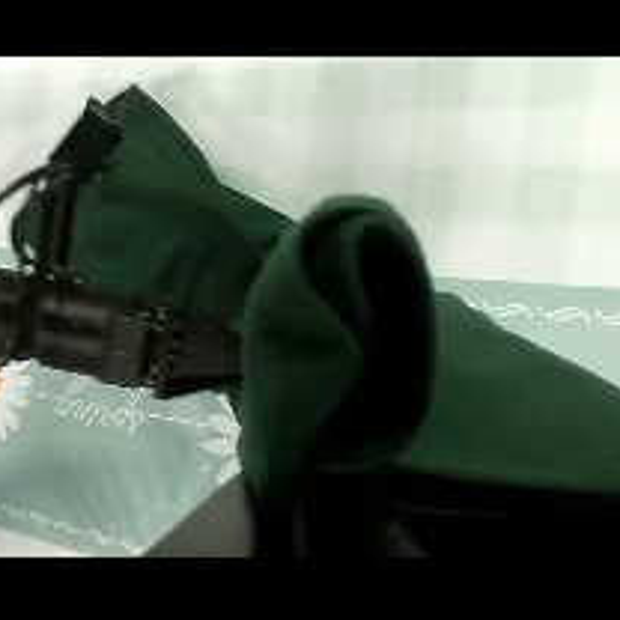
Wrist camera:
Input: Find the distance between the point at 579,189 and the camera.
Output: About 18.2in.
Input: Which sits in front relative to the camera, the point at 520,183 or the point at 180,111?
Output: The point at 520,183 is nearer the lens.
Input: depth from camera for the point at 108,263
Output: Around 21.2in.
Input: Report the depth value at the point at 228,415.
Output: Close to 21.2in.
Input: the point at 526,186 vs the point at 195,111, which is further away
Output: The point at 195,111 lies farther out.
Input: Work out how far the point at 520,183 is from the point at 180,111.
Output: That's roughly 11.4in.
Input: How long would a straight line from the point at 526,186 to the point at 579,189 be?
Output: About 1.3in.
